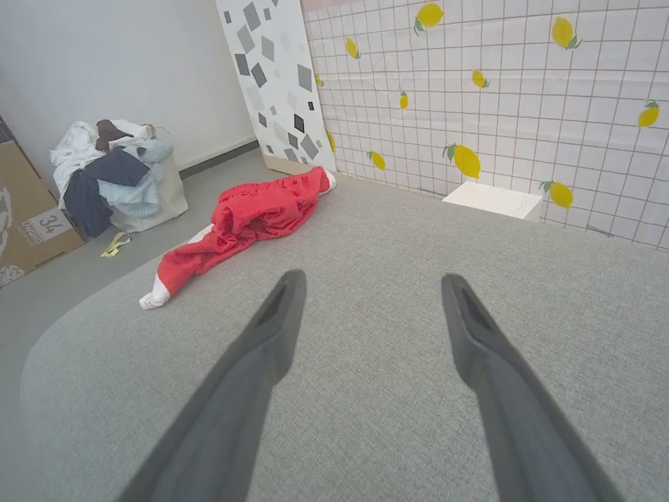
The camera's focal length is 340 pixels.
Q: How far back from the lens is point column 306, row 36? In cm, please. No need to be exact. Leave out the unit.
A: 113
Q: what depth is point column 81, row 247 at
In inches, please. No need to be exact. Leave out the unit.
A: 62
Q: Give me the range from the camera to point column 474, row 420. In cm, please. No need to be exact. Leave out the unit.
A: 21
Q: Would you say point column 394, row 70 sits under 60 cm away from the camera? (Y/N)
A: N
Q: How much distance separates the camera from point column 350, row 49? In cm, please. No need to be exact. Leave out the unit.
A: 104
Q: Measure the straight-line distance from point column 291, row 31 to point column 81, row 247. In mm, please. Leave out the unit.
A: 1275
